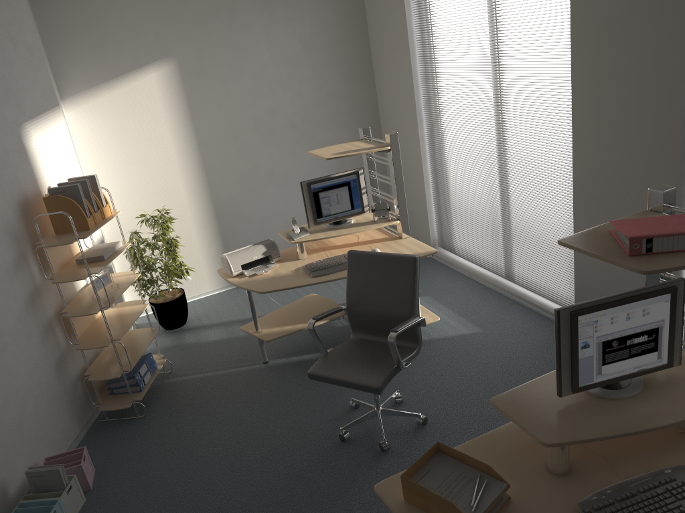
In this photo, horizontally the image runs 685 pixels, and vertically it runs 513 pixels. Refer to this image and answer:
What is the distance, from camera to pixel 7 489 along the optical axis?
3.38 metres

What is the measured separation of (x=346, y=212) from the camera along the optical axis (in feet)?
15.4

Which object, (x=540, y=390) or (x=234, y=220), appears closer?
(x=540, y=390)

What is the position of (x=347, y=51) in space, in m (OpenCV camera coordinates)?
(0.05, -2.09, 6.02)

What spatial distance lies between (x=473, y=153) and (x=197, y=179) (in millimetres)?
2622

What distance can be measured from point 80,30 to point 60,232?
211cm

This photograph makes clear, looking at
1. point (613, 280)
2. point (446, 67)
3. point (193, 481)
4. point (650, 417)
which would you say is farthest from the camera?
point (446, 67)

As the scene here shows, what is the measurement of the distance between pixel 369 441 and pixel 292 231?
5.77 feet

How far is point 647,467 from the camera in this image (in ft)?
7.03

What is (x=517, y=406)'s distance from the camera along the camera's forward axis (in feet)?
7.62

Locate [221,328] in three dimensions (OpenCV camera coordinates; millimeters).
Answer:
(-1097, 654, 5373)

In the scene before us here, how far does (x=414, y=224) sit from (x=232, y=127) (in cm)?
213

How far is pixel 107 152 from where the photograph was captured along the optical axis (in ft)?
17.7

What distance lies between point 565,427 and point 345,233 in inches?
103

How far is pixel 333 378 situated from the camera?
3.37 meters

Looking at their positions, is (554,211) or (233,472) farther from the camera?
(554,211)

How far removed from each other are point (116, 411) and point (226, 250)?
2.16 meters

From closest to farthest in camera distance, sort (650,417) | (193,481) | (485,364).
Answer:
1. (650,417)
2. (193,481)
3. (485,364)

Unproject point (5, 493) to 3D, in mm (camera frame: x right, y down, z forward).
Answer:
(-1909, 1348, 3366)

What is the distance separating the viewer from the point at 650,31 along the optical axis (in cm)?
316

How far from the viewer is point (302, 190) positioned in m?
4.55

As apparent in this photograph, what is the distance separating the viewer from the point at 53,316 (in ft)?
13.2
